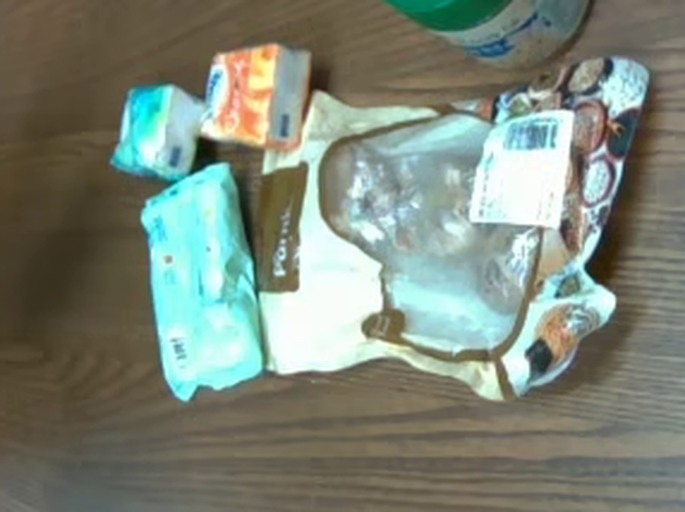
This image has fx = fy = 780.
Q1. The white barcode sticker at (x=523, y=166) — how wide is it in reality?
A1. 38 mm.

